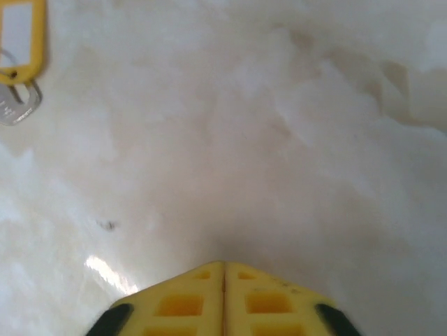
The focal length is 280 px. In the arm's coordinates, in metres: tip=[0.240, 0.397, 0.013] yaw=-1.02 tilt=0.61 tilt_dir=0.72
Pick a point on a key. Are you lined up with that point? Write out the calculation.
Key: pixel (10, 112)
Where the gripper would land, going straight down: (226, 272)
Error right in the picture ≈ -0.089 m
Error up in the picture ≈ 0.062 m
Picture right, in the arm's axes = (cos(yaw), sin(yaw)) = (cos(-1.02), sin(-1.02)) = (0.523, -0.852)
Picture up, in the arm's axes = (-sin(yaw), cos(yaw)) = (0.852, 0.523)
Move = error right × picture right + error up × picture up = -0.089 × (0.523, -0.852) + 0.062 × (0.852, 0.523) = (0.006, 0.108) m
Goal = tip + move = (0.240, 0.397) + (0.006, 0.108) = (0.246, 0.505) m
Distance to move = √(0.006² + 0.108²) = 0.108 m
Lined up (within 0.02 m)? 0.108 ≥ 0.02, so no
